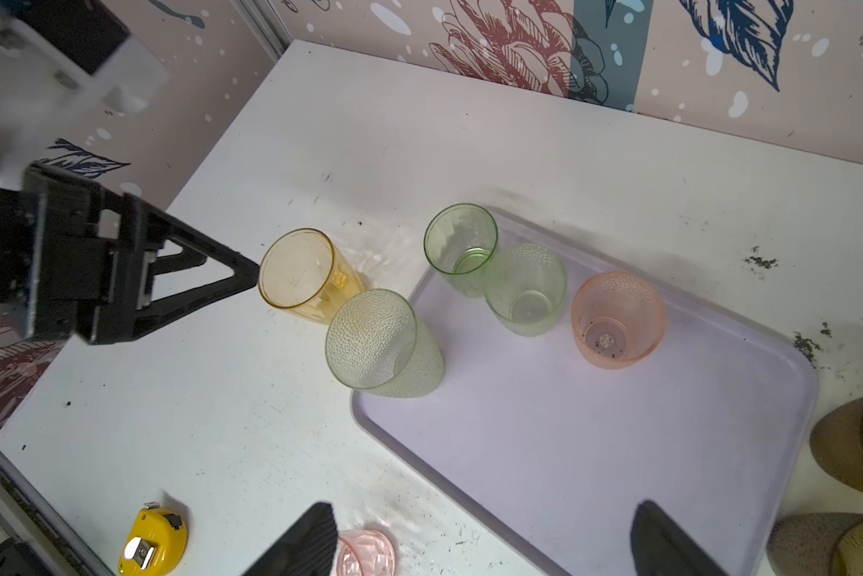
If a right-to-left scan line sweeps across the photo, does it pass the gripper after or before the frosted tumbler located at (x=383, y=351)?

before

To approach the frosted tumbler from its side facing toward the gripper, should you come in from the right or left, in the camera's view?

right

